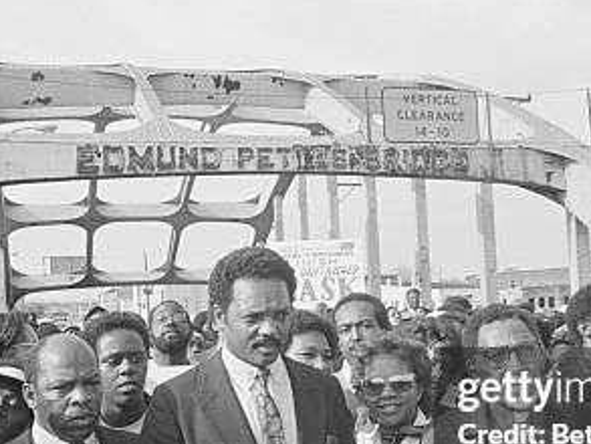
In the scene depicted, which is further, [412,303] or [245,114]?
[245,114]

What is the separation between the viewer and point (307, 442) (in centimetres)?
264

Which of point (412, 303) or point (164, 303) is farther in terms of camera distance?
point (412, 303)

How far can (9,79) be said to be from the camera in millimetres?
17488

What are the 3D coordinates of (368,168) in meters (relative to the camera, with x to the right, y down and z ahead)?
(1.23, -0.90, 15.92)

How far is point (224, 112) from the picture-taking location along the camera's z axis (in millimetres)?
21888

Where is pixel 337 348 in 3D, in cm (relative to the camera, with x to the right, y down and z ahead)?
(19, 56, 413)

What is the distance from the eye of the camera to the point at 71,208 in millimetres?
33878

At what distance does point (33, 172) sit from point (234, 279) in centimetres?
1300

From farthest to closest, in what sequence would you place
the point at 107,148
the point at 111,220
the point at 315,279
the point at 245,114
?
1. the point at 111,220
2. the point at 245,114
3. the point at 107,148
4. the point at 315,279

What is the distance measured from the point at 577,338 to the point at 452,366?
0.85 m

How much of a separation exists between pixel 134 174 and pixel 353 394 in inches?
475

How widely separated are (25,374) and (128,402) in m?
0.52

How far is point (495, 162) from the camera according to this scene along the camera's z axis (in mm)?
16637

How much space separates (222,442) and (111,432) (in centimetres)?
46

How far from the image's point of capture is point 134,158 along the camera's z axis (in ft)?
51.0

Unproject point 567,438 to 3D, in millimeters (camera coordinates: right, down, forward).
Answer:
(750, 597, 2544)

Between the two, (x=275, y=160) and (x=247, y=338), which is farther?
(x=275, y=160)

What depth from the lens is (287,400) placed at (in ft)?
8.89

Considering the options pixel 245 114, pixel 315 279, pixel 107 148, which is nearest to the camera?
pixel 315 279

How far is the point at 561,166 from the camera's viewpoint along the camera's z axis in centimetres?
1724

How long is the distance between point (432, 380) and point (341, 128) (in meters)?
16.6

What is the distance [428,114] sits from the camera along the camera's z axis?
1566cm
